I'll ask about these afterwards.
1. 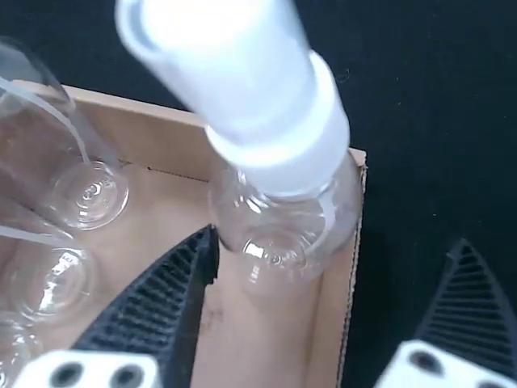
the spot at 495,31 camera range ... 22.3 cm
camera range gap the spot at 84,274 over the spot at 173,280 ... 6.9 cm
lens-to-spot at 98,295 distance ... 16.5 cm
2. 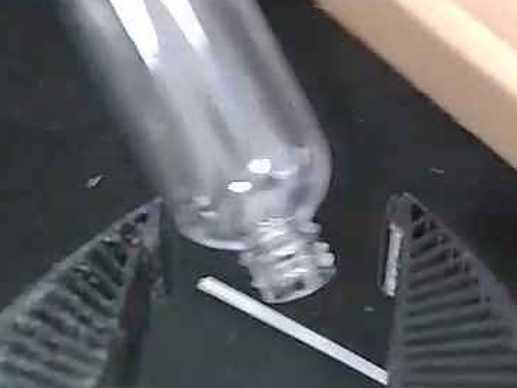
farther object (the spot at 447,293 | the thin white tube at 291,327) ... the thin white tube at 291,327
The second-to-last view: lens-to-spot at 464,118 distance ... 20.0 cm
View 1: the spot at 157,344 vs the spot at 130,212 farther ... the spot at 130,212
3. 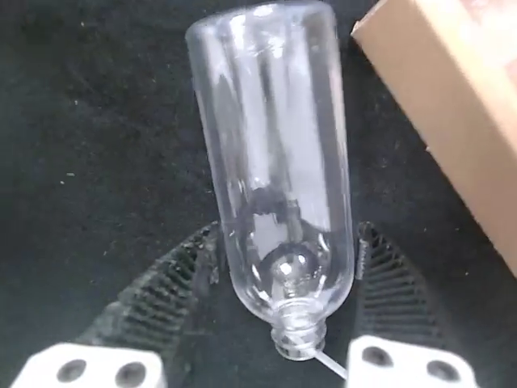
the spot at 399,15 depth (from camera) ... 8.6 cm
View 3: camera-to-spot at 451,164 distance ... 12.2 cm
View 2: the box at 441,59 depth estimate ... 13.3 cm
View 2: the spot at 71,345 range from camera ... 9.6 cm
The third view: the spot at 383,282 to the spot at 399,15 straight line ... 7.9 cm
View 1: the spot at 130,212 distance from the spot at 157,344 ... 10.8 cm
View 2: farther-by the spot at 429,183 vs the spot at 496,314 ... 8.1 cm
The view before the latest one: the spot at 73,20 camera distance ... 17.4 cm
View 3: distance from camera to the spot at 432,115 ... 10.7 cm
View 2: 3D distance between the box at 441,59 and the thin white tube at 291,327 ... 8.6 cm
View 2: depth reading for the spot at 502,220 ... 18.4 cm
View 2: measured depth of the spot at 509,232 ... 18.4 cm
